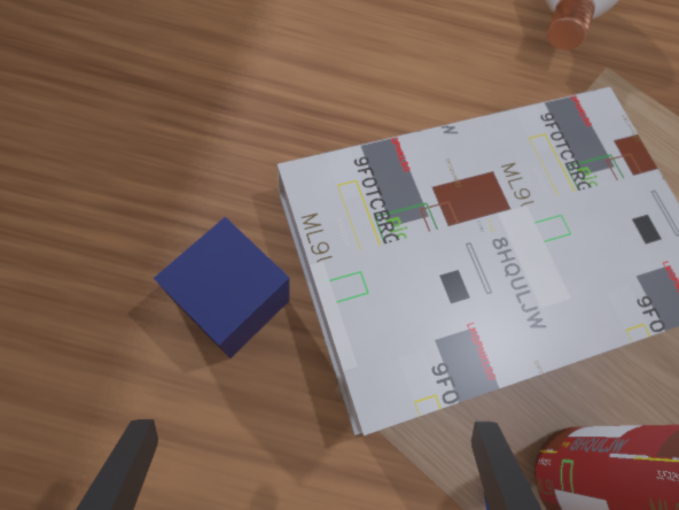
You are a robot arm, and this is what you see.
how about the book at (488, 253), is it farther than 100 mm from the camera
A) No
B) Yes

B

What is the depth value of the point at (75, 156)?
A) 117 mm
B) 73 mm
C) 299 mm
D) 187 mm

C

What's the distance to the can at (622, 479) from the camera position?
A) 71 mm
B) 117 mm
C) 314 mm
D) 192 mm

D

